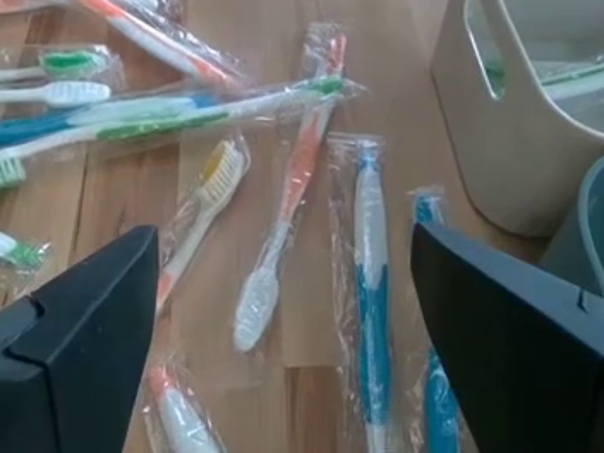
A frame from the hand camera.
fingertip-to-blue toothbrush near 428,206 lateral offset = 70 millimeters to the right
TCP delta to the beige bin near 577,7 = 171 millimeters to the right / 21 millimeters up / 213 millimeters forward
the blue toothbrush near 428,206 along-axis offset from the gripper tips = 124 millimeters
